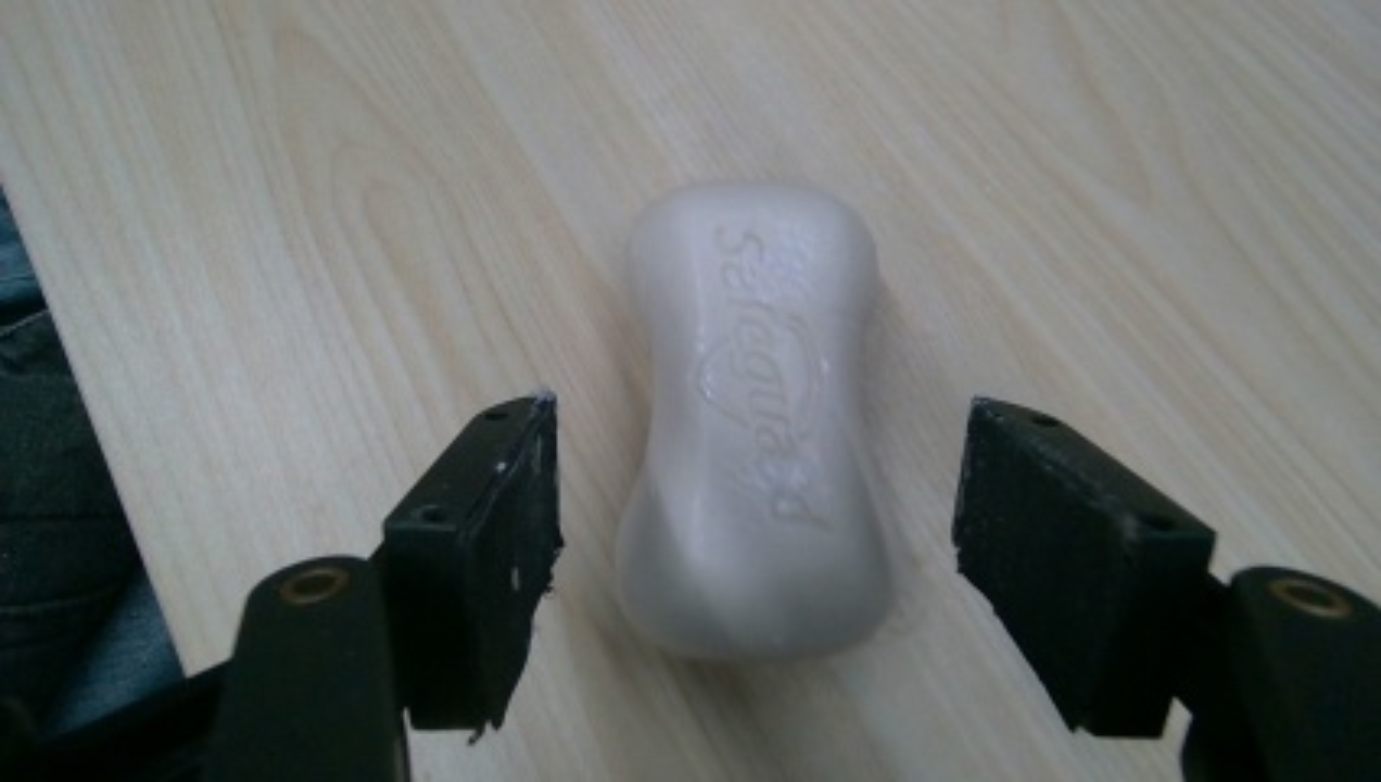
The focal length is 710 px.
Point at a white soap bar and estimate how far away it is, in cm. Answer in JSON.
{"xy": [754, 578], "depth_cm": 11.8}
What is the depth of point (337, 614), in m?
0.06
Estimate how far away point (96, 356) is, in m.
0.15
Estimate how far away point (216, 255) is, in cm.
15.8
